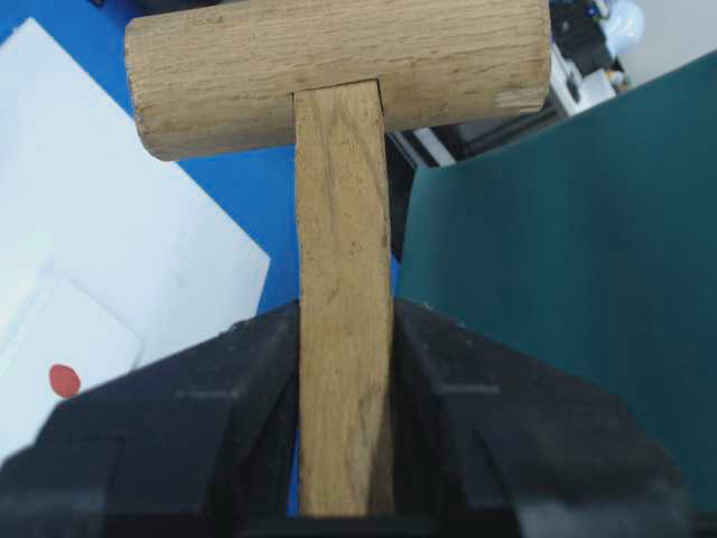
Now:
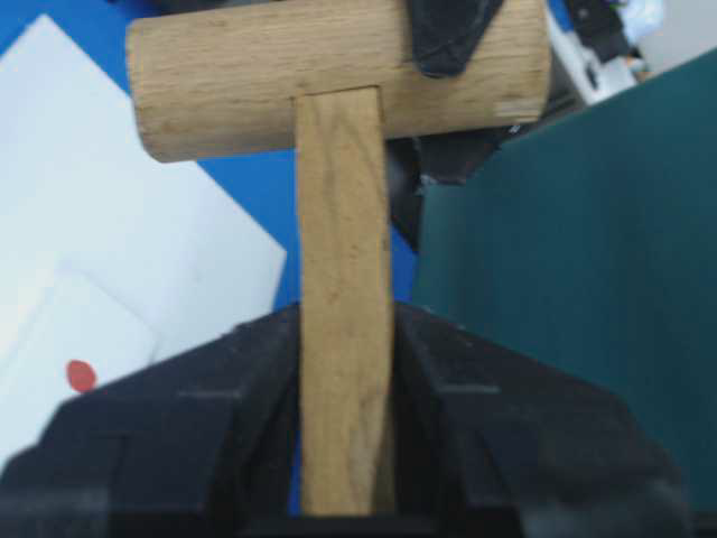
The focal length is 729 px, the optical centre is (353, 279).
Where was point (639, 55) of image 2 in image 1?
[620, 68]
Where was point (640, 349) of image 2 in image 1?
[625, 355]
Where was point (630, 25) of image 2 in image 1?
[611, 38]
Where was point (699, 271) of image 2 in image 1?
[683, 278]
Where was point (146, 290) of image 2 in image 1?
[130, 295]
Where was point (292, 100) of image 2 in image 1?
[292, 95]
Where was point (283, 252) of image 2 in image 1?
[267, 258]
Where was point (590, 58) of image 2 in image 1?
[572, 71]
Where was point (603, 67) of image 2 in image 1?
[584, 80]
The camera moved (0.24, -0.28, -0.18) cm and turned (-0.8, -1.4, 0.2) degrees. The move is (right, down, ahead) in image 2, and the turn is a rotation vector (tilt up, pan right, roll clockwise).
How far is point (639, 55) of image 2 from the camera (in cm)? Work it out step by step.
Same point in image 1: (620, 68)
Lens distortion: small
Without the rotation = (620, 68) rotated by (0.8, 1.4, -0.2) degrees = (641, 54)
Parallax in x = 641 - 639 = 2 px, too small to triangulate
Depth ~ 218.3 cm
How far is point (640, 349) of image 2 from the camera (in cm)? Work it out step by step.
Same point in image 1: (625, 355)
Lens distortion: small
Without the rotation = (625, 355) rotated by (0.8, 1.4, -0.2) degrees = (645, 344)
Parallax in x = 645 - 640 = 5 px, too small to triangulate
Depth ~ 46.6 cm
